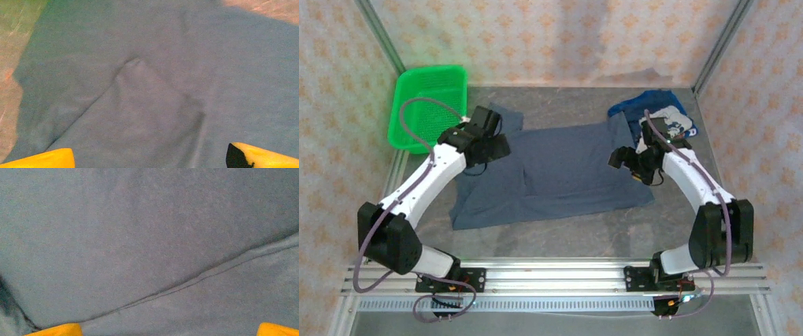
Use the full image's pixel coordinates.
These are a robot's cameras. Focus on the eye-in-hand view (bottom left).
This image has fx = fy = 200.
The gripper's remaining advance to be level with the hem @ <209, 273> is 8.7 centimeters.
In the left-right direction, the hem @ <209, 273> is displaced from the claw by 3.6 centimeters right.
